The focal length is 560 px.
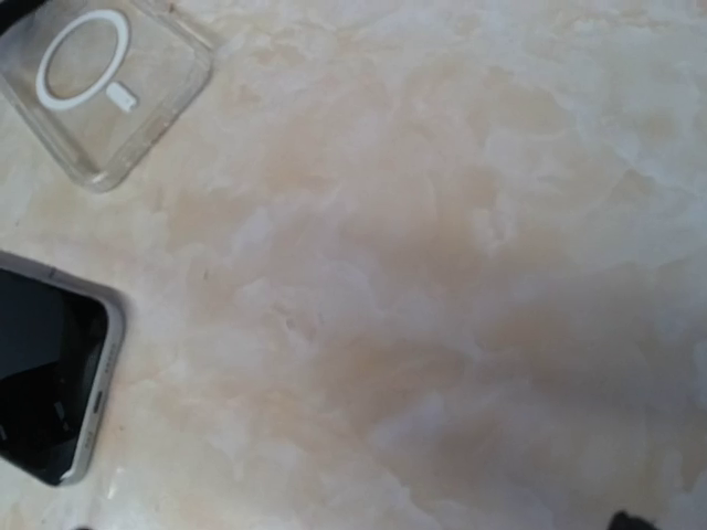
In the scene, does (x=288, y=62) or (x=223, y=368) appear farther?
(x=288, y=62)

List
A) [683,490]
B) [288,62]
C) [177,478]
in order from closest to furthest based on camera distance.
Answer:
[683,490], [177,478], [288,62]

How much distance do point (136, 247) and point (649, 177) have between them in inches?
6.93

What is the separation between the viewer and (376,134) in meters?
0.186

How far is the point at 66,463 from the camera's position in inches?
6.99

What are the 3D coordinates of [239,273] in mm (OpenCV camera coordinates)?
(-36, 3, 186)

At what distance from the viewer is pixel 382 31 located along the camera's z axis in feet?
0.646

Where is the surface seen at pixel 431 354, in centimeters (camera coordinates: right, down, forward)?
(2.4, 2.6, 16.1)

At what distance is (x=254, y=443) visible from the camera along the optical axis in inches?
6.63

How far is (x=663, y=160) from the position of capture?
0.512ft

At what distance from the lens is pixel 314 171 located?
0.189 meters

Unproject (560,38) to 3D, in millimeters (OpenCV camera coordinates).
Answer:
(72, -77, 176)

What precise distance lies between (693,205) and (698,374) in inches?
1.94

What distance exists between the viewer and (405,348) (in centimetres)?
16.3

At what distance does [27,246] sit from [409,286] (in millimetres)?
163

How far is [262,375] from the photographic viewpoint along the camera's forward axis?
174 millimetres

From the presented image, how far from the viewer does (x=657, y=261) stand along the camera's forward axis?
0.149 metres

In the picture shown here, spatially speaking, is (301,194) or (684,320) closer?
(684,320)

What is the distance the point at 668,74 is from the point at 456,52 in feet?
0.234

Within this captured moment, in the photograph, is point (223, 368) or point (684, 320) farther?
point (223, 368)

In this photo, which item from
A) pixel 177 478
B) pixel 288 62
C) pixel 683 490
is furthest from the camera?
pixel 288 62

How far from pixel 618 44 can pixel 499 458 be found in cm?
13.7

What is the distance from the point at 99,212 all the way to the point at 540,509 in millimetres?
188
